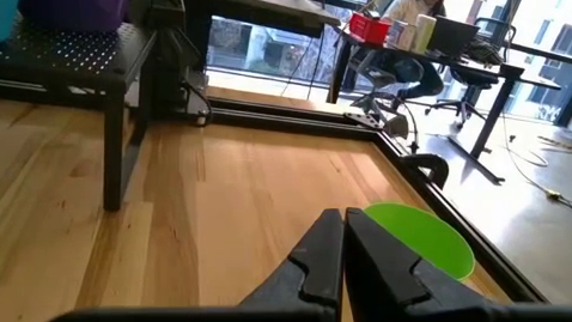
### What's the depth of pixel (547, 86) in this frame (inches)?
115.3 inches

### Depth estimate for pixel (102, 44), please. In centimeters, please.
39.7 centimeters

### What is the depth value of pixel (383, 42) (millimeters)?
2286 millimeters

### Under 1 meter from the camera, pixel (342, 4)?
No

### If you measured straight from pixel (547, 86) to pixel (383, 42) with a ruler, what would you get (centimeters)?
162.7 centimeters

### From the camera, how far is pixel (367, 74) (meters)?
3.028 meters

